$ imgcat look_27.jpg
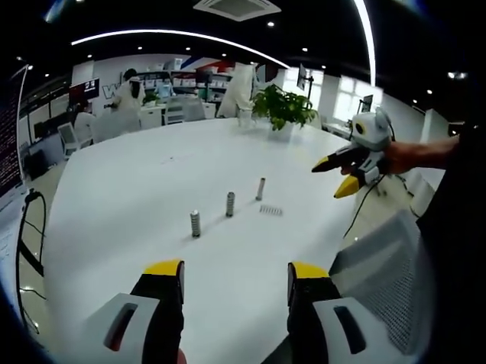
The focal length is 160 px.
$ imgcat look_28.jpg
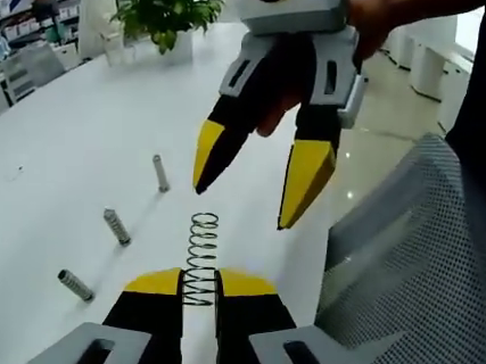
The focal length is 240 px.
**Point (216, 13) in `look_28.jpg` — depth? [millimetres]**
728

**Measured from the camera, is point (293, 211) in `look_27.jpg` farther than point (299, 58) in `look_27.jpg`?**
No.

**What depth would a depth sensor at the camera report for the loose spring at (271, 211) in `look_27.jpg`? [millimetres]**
369

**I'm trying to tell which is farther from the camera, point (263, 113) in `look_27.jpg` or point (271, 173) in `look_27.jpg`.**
point (263, 113) in `look_27.jpg`

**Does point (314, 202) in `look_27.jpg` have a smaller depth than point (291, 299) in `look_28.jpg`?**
No.

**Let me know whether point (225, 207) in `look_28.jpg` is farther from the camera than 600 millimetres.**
No.

